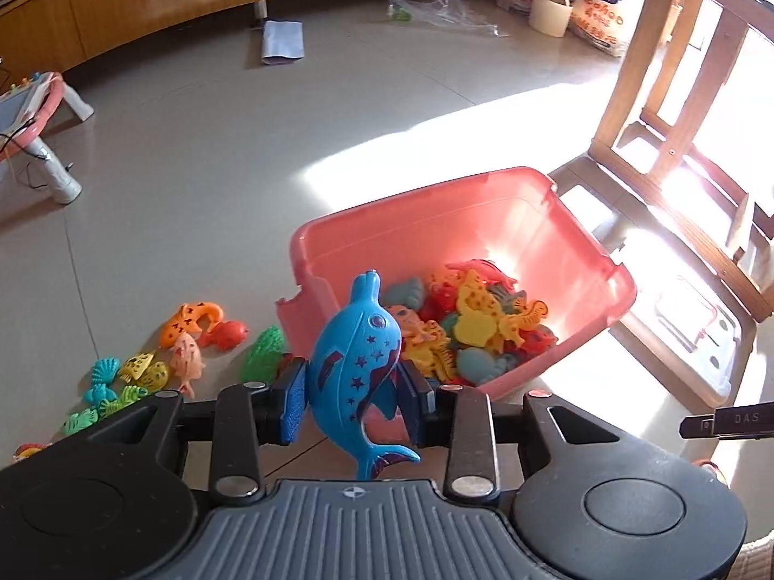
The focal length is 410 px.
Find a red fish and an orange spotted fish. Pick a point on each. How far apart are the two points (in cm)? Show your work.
Red fish: at (228, 333), depth: about 43.5 cm
Orange spotted fish: at (191, 316), depth: about 44.0 cm
Offset in the image plane: about 5.0 cm
Depth offset = 44.0 - 43.5 = 0.5 cm
Total distance = sqrt(offset in the image plane^2 + depth offset^2) = sqrt(5.0^2 + 0.5^2) = 5.0 cm
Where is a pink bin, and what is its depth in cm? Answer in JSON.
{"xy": [455, 216], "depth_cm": 40.5}
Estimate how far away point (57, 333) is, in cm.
43.2
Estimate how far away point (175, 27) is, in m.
1.050
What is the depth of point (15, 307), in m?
0.449
